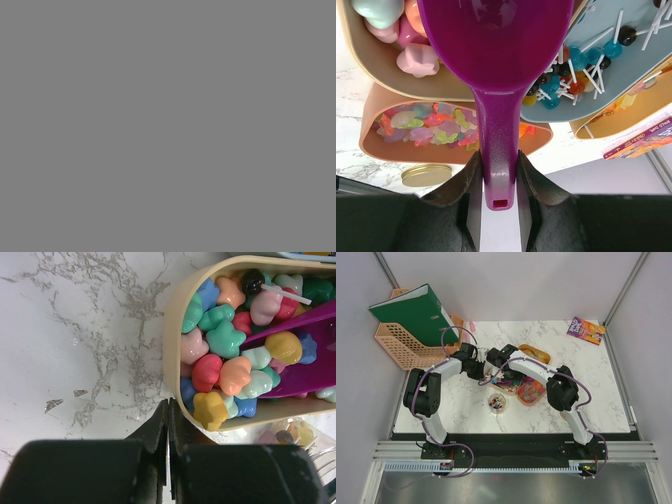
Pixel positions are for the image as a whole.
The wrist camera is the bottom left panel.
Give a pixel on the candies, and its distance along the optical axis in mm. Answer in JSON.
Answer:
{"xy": [225, 338], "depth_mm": 123}

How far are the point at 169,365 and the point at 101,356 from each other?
0.165 feet

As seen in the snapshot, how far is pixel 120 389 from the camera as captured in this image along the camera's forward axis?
0.153 m

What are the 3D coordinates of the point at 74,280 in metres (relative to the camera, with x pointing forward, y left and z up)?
(0.121, 0.057, 0.058)

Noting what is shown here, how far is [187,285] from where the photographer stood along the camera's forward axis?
110mm

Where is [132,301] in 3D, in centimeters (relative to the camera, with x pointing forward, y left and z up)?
(13.4, 2.5, 5.0)

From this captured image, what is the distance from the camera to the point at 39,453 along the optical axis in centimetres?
3.3

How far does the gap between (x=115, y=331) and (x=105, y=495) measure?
122mm

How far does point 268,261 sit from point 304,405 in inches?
4.45

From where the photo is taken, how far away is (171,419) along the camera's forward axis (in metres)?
0.104

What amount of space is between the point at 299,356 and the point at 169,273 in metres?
0.099

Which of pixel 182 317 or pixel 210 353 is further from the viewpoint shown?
pixel 210 353

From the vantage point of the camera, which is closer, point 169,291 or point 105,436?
point 169,291

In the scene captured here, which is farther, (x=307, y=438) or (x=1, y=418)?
(x=307, y=438)

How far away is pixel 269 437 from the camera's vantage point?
0.682ft

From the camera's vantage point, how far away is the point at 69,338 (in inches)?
5.17

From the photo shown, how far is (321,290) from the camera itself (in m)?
0.133

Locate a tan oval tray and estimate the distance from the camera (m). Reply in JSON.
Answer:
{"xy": [170, 341], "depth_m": 0.119}

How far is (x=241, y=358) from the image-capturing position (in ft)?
0.414
